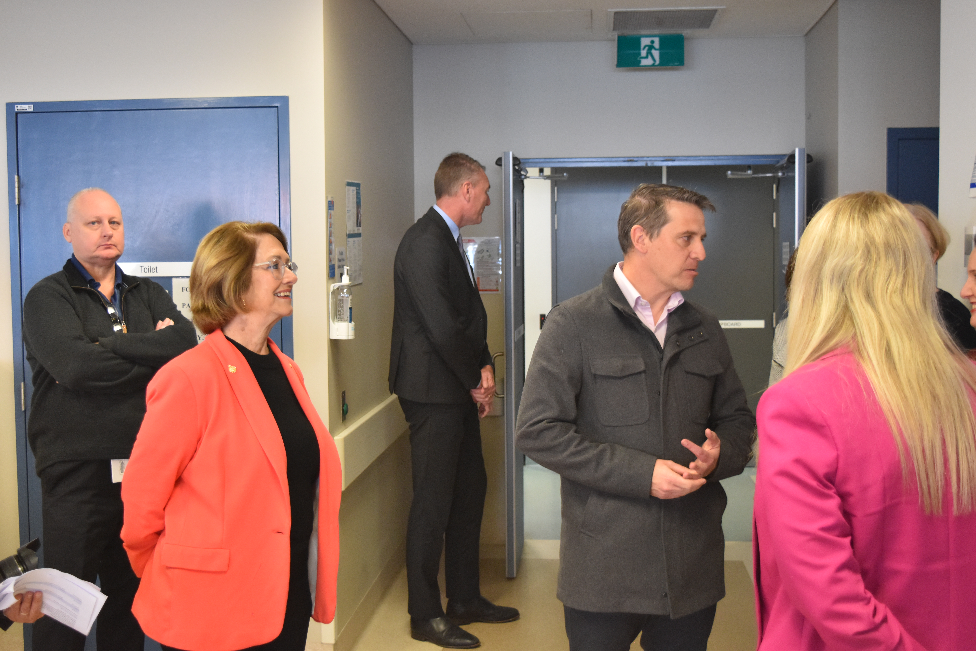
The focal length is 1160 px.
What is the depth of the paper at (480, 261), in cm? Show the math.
Edge pixels: (482, 236), (482, 292)
True size: about 29.7 cm
Apparent size = 292 - 236 = 56 px
Depth = focal length * true size / apparent size = 1160 * 29.7 / 56 = 615.2 cm
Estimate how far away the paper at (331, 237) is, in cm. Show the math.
Edge pixels: (330, 195), (332, 279)
True size: about 30.4 cm
Apparent size = sqrt((332 - 330)^2 + (279 - 195)^2) = 84 px
Depth = focal length * true size / apparent size = 1160 * 30.4 / 84 = 419.8 cm
